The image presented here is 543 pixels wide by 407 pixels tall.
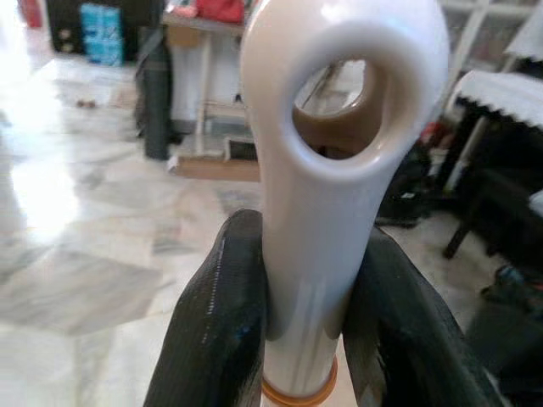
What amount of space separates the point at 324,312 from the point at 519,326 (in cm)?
111.4

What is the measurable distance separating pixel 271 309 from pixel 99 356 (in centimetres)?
97.8

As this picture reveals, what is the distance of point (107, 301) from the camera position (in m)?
0.990

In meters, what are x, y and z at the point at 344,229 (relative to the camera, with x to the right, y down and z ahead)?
(0.012, 0.005, 0.060)

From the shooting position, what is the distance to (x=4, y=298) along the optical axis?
3.086ft

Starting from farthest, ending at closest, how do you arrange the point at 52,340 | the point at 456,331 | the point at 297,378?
the point at 52,340
the point at 297,378
the point at 456,331

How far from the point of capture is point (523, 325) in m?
0.915

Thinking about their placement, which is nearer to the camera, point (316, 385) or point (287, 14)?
point (287, 14)

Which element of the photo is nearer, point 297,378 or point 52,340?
point 297,378

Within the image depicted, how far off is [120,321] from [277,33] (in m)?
1.043

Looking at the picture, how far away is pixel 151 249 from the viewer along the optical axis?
119.7 centimetres

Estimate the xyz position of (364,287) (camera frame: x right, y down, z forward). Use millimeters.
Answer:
(18, 17, 69)

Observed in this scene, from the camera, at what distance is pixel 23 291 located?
967mm

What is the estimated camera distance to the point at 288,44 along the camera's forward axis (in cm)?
6.6

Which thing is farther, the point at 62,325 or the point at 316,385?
the point at 62,325

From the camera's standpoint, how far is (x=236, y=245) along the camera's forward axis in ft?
0.230

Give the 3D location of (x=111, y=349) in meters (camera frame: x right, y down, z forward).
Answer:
(-0.421, 0.381, 0.884)

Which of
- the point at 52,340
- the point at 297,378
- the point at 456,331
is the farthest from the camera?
the point at 52,340

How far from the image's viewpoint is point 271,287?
7.2 centimetres

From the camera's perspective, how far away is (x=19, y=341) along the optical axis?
0.862 m

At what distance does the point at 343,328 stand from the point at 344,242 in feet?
0.105

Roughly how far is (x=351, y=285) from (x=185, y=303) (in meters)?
0.034

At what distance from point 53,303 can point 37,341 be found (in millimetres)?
112
